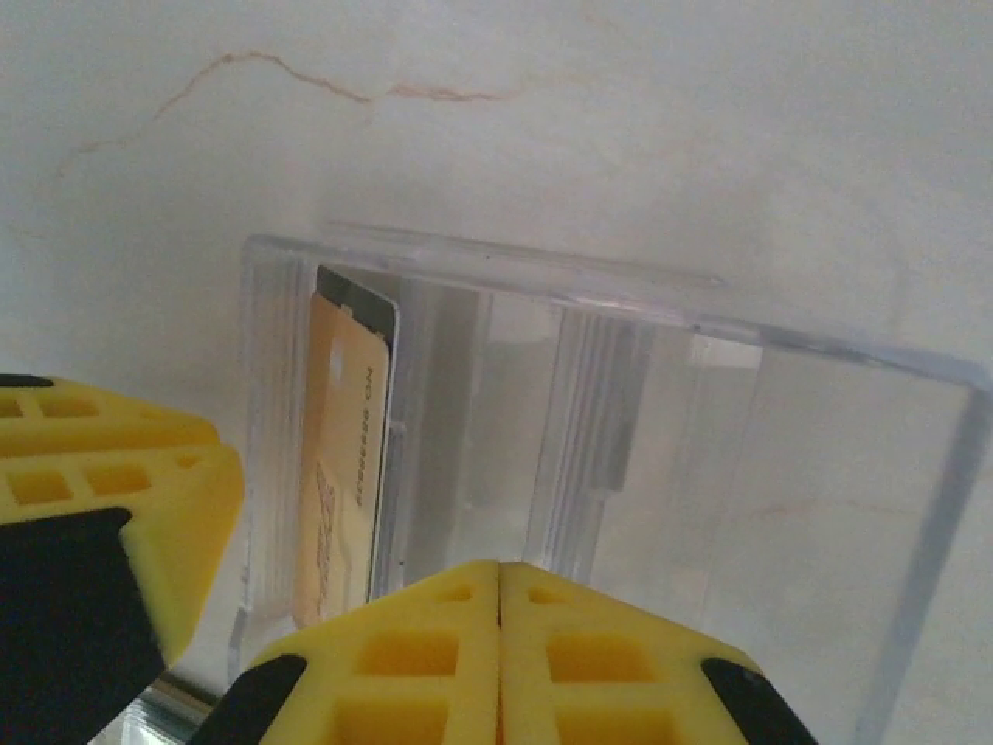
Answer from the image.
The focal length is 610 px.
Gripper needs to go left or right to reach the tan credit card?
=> Aligning the TCP with the tan credit card requires a shift to the left.
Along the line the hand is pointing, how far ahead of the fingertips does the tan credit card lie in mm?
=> Counting only the direction the gripper points, the tan credit card is ahead of the jaw tips by 57 mm.
